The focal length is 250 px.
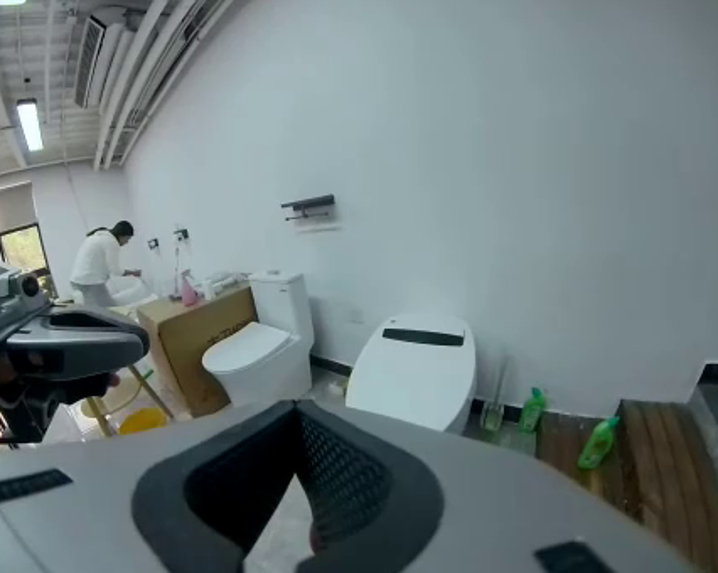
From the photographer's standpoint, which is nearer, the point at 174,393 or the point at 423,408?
the point at 423,408

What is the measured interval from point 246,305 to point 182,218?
154.4 cm

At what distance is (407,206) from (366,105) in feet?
1.59

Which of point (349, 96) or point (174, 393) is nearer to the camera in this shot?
point (349, 96)

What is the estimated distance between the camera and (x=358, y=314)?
1.39 meters

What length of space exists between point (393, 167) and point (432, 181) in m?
0.18

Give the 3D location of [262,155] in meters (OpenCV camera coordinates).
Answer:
(-0.564, -0.806, 1.363)

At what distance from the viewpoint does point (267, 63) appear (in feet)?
3.66

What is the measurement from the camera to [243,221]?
5.401 ft

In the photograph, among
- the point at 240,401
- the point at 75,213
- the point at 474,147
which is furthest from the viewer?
the point at 75,213

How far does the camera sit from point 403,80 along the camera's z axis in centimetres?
88.0

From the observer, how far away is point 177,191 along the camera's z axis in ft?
6.71

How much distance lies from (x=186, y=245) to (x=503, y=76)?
2.82 meters

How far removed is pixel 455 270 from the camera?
1061 mm

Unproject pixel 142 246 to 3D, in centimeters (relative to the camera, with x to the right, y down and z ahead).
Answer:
(-352.3, -65.1, 320.5)

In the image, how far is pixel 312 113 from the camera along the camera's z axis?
3.671 feet

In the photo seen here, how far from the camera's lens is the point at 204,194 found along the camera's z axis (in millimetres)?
1795

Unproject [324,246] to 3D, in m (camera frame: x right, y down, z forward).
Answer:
(-0.183, -0.215, 1.359)

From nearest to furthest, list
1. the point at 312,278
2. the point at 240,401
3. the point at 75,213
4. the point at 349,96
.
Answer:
the point at 349,96 → the point at 240,401 → the point at 312,278 → the point at 75,213

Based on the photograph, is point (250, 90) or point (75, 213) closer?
point (250, 90)

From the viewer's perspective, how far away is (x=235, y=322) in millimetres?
1372

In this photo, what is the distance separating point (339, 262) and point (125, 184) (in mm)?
4438

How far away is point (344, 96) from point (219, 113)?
1.07 meters
